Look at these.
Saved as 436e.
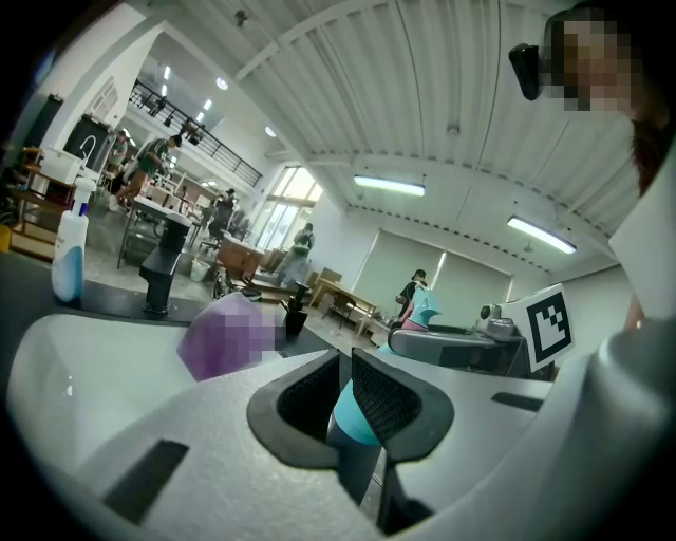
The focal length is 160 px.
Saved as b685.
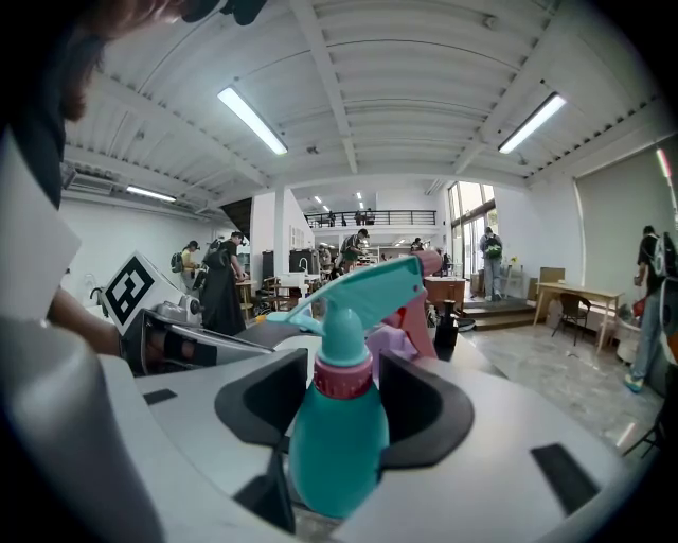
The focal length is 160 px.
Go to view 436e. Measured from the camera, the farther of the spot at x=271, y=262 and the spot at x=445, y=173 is the spot at x=271, y=262.
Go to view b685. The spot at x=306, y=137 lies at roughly 6.3 feet from the camera.
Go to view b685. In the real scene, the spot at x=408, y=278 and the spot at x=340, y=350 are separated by 0.2 feet, point to point.
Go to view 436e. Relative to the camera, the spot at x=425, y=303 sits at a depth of 0.6 feet.
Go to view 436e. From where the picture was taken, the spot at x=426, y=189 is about 7.7 feet away.
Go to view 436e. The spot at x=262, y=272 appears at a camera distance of 10.4 feet.
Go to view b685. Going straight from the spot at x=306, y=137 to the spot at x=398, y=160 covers 5.3 feet.
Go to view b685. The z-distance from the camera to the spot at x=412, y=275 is 0.3 feet.
